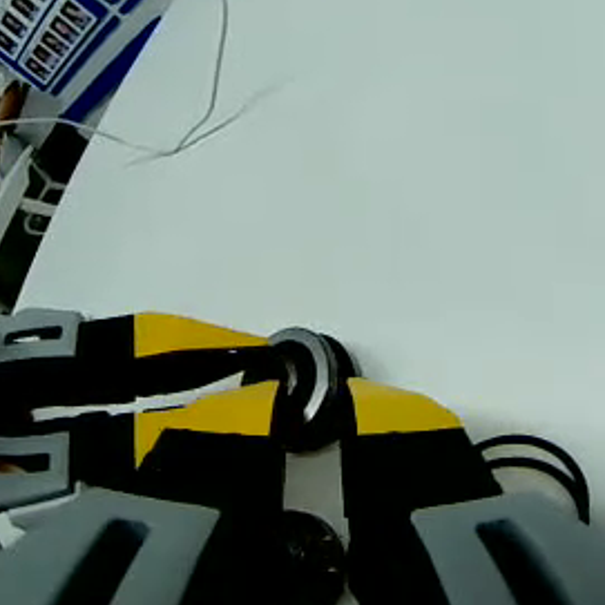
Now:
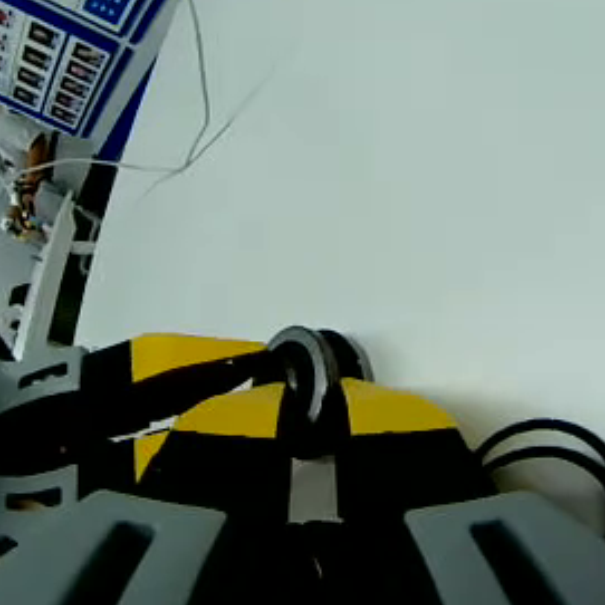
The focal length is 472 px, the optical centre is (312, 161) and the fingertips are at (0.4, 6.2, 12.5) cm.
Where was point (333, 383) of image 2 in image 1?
[336, 382]
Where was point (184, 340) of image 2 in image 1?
[190, 324]
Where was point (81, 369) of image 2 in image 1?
[77, 335]
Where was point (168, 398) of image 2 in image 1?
[170, 378]
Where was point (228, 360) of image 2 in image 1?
[232, 350]
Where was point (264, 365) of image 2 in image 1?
[262, 360]
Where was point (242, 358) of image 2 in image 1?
[244, 349]
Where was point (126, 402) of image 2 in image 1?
[123, 373]
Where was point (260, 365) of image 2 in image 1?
[257, 360]
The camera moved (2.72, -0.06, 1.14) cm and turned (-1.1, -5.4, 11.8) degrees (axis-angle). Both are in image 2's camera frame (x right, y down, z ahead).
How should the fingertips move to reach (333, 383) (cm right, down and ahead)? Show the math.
Same point in image 1: (336, 382)
Lens distortion: large, but it has little effect on this depth
With the camera's turn undone = (336, 382) rotated by (1.1, 5.4, -11.8) degrees = (424, 360)
Disparity in x = 424 - 333 = 91 px
Pixels from centre = 424 - 312 = 112 px
Depth = (focal length * move right - pixels from centre * move ahead) / disparity = (472 * 2.72 - 112 * 1.14) / 91 = (1283.84 - 127.68) / 91 = 1156.16 / 91 = 12.7 cm
Right of the camera: about 0.6 cm
Down from the camera: about 6.5 cm
From the fingertips = (right, down, depth) - fingertips = (0.6, 6.5, 12.7) - (0.4, 6.2, 12.5) = (0.2, 0.3, 0.2) cm
Is that point where the fingertips would close? yes
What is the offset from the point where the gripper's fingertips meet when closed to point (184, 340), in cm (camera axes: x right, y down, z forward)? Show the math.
Same point in image 1: (190, 324)
Lens distortion: large, but it has little effect on this depth
With the camera's turn undone = (190, 324) rotated by (1.1, 5.4, -11.8) degrees = (271, 328)
Disparity in x = 271 - 184 = 87 px
Pixels from centre = 271 - 312 = -41 px
Depth = (focal length * move right - pixels from centre * move ahead) / disparity = (472 * 2.72 - (-41) * 1.14) / 87 = (1283.84 - (-46.74)) / 87 = 1330.58 / 87 = 15.3 cm
Right of the camera: about -4.5 cm
Down from the camera: about 6.3 cm
From the fingertips = (right, down, depth) - fingertips = (-4.5, 6.3, 15.3) - (0.4, 6.2, 12.5) = (-4.9, 0.1, 2.8) cm
Is that point where the fingertips would close? no
